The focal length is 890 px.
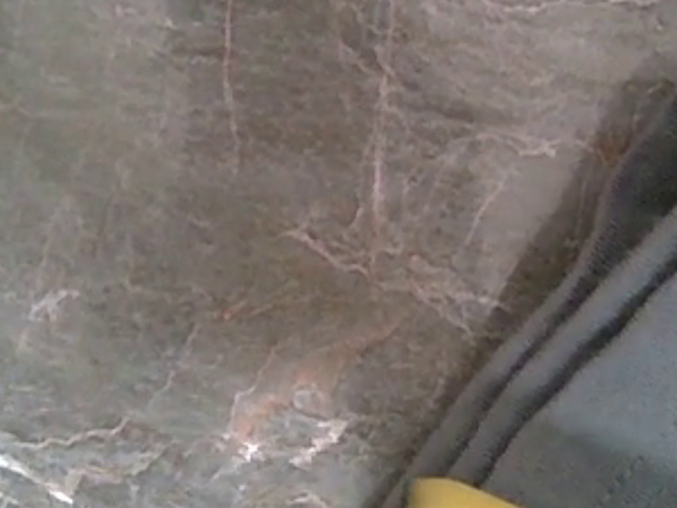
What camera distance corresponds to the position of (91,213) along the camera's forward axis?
0.11 m

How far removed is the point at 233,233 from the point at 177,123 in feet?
0.05

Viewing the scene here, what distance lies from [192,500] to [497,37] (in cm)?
7.2

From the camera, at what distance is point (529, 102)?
11.0cm

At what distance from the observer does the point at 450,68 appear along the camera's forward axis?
108mm

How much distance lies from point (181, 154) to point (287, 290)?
0.071ft

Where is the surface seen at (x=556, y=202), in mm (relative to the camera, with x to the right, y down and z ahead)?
(28, -7, 113)

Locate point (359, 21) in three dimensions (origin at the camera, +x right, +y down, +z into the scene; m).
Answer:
(0.003, -0.028, 0.106)

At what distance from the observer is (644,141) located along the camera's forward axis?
0.365ft

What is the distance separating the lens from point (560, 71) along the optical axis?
0.11 metres

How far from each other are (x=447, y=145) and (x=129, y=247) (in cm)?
4.2

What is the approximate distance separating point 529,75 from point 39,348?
7.0 centimetres

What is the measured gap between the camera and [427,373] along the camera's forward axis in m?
0.12

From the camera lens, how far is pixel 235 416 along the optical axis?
0.12 meters

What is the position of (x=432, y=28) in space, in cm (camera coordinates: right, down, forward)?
(1.2, -2.8, 10.7)

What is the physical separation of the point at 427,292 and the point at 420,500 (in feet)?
0.11

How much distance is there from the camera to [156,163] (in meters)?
0.11

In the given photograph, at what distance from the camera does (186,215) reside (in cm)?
11.1
